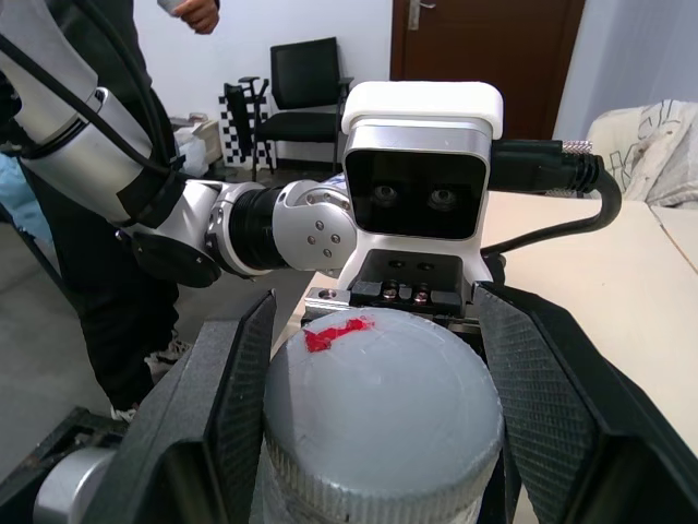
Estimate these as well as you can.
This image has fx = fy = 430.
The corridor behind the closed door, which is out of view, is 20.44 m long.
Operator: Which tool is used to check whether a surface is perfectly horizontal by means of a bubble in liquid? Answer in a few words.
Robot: A spirit level
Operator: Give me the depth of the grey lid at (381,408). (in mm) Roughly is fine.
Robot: 80 mm
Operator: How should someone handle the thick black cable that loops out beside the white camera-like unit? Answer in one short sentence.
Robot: Move it gently, without pulling on it or bending it sharply near its connector.
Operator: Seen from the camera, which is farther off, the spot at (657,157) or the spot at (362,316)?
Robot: The spot at (657,157)
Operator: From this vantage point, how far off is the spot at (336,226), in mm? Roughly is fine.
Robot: 253 mm
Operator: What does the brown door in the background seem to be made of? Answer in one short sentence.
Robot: The door seems to be made of wood.
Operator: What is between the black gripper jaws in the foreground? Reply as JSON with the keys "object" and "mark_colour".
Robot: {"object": "round greyish-white lid with a ridged edge", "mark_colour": "red"}
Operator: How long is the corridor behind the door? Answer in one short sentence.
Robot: The corridor is 20.44 m long.
